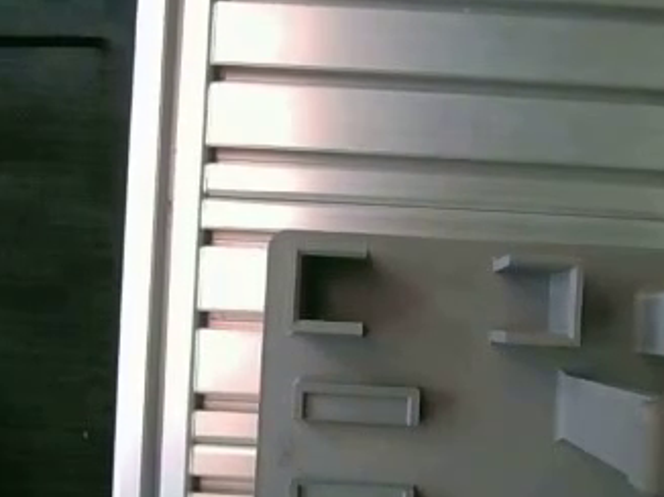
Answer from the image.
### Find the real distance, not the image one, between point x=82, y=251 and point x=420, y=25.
0.97 m

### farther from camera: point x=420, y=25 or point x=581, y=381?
Point x=420, y=25

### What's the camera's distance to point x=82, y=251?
1.26 m

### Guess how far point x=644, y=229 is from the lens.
0.39 m

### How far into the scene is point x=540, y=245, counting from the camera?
0.38 m

